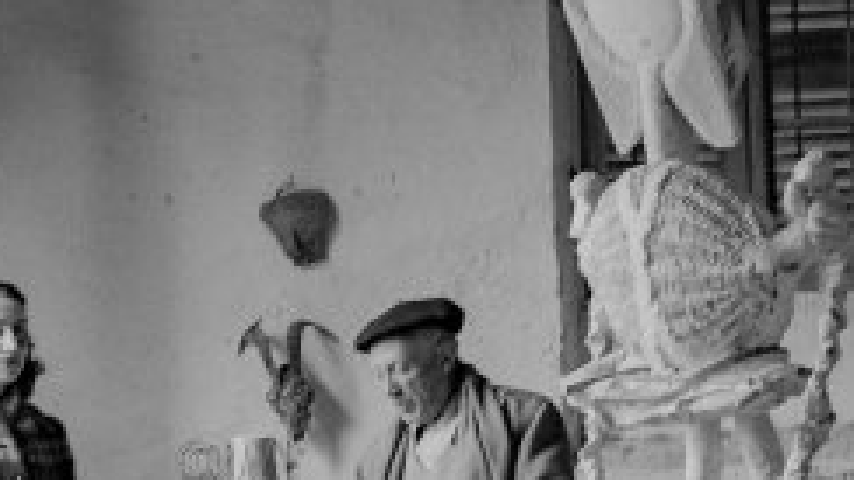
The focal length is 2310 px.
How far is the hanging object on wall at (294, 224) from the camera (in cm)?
626.6
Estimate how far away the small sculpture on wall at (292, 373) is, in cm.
625.0
